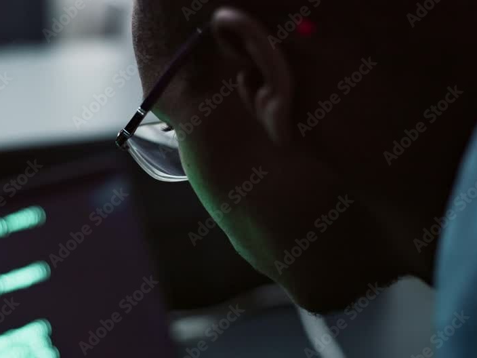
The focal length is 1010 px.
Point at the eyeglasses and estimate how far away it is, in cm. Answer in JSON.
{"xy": [156, 133], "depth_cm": 52.1}
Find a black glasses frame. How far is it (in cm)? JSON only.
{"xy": [160, 86], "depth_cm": 42.5}
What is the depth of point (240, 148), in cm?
42.9
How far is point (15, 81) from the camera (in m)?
0.712
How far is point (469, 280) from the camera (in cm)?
34.6
